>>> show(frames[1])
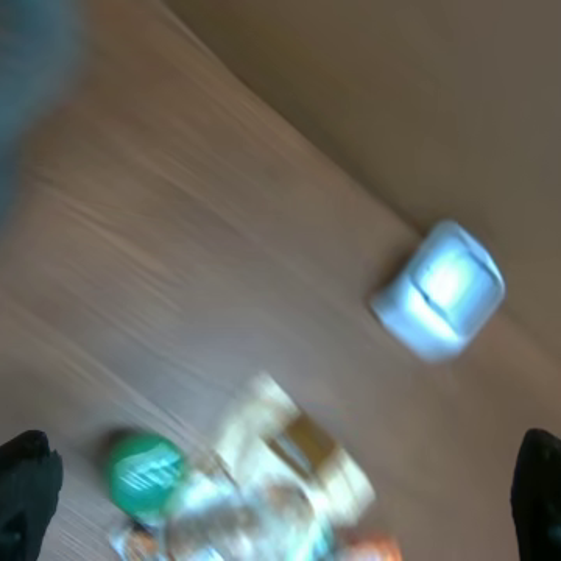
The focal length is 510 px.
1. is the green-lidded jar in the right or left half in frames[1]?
left
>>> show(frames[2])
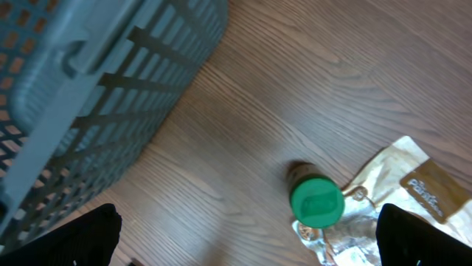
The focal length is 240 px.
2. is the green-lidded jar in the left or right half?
right
